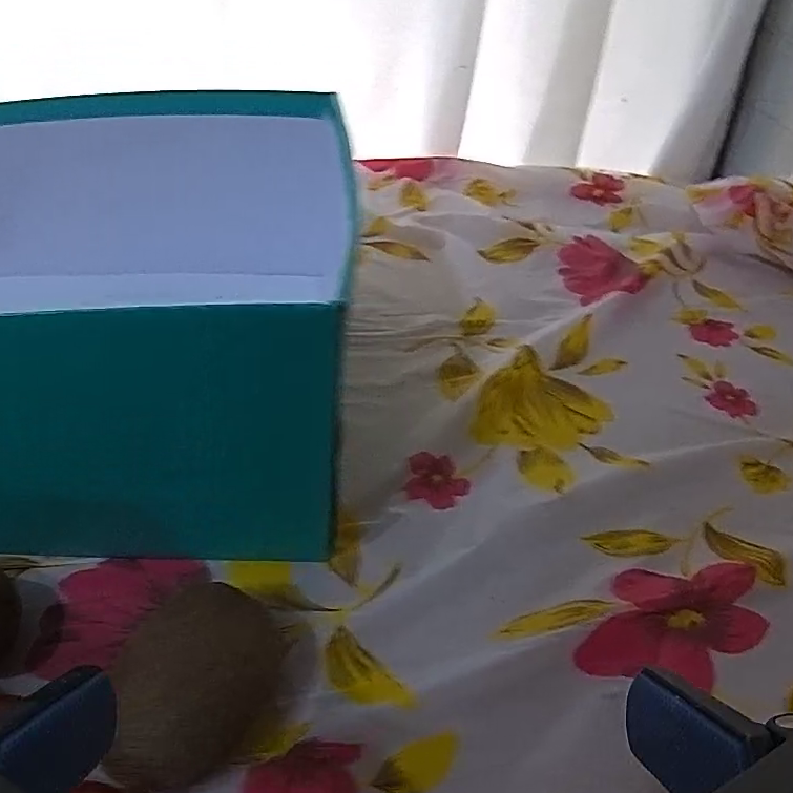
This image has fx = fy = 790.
Which direction of camera yaw, right or left, would take the teal box at (56, 327) farther from the middle of the image?
right
The floral cloth at (646, 421) would fall on which page of a book spread, right or left, if the image is printed as-is?
right
